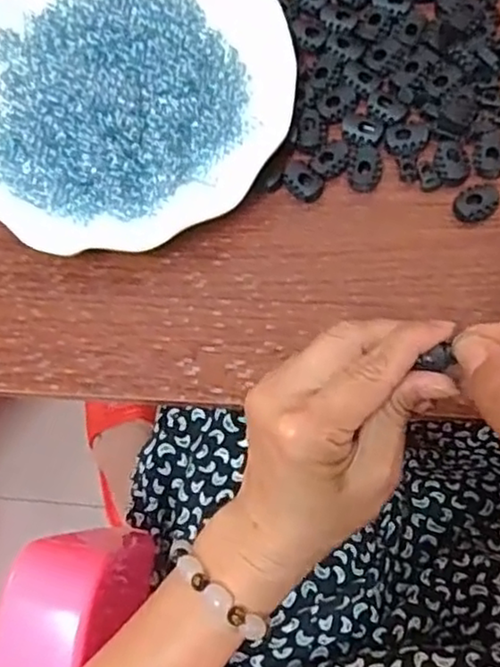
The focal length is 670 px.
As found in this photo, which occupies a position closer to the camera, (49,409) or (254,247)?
(254,247)

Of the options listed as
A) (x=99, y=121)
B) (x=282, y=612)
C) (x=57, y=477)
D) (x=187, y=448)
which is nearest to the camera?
(x=99, y=121)

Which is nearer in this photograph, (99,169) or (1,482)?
(99,169)

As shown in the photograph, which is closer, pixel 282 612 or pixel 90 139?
pixel 90 139

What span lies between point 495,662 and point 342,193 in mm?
280

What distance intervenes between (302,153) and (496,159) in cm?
10.0

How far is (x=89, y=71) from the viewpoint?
347 millimetres

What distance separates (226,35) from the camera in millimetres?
374

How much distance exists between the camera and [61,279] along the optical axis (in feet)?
1.182

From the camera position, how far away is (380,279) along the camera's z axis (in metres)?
0.347

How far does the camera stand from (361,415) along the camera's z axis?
0.267 meters

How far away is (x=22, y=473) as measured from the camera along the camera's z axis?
2.698ft

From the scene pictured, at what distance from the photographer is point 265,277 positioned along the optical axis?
354 mm

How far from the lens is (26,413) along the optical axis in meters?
0.841

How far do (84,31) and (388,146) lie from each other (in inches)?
6.70

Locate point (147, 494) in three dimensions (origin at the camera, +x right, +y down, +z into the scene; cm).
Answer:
(-7.0, 11.0, 45.9)

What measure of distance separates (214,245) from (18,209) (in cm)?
10.2

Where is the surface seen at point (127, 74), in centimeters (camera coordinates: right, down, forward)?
(-6.3, -13.2, 34.7)

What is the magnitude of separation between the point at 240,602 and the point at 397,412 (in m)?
0.108

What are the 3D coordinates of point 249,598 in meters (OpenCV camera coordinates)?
(0.000, 0.117, 0.294)

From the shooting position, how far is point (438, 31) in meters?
0.363

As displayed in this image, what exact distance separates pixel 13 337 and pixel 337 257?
176 mm

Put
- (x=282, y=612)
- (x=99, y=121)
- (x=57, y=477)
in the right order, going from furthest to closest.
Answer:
(x=57, y=477) > (x=282, y=612) > (x=99, y=121)
